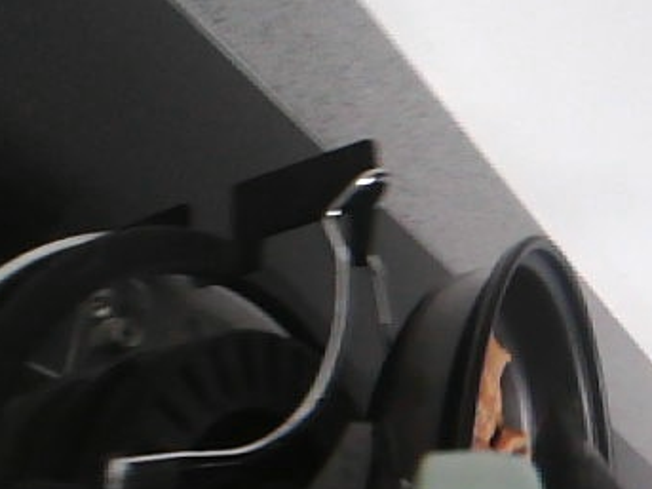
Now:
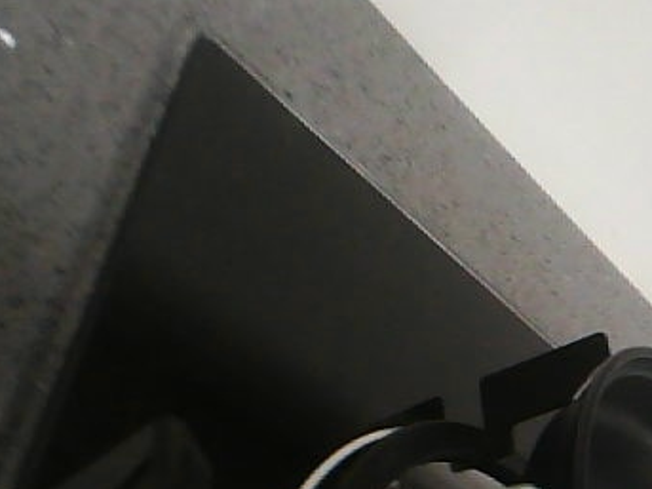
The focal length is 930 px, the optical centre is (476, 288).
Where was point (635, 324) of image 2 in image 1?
[442, 149]
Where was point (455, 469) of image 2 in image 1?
[196, 284]
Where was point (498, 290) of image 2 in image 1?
[283, 92]
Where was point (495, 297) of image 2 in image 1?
[277, 100]
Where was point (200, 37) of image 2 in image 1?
out of view
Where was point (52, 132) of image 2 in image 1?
out of view
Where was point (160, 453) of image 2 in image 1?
on the gripper
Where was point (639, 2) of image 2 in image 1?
out of view
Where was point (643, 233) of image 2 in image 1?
[458, 49]
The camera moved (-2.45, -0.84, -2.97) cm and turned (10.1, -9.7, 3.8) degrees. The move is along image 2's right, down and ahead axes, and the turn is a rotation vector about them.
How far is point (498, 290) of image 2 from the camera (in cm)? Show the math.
Match in image 1: (283, 92)
Lens distortion: small
Without the rotation = (283, 92) rotated by (-10.1, 9.7, -3.8) degrees = (439, 269)
Parallax in x = 439 - 498 = -59 px
Pixels from centre = 439 - 476 = -37 px
Depth = (focal length × move right - pixels from centre × move ahead) / parallax = (930 × (-2.45) - (-37) × (-2.97)) / (-59) = (-2278.5 - 109.89) / (-59) = -2388.39 / (-59) = 40.5 cm
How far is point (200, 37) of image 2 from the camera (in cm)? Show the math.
Match in image 1: out of view, so can't triangulate
Depth ≈ 31.7 cm
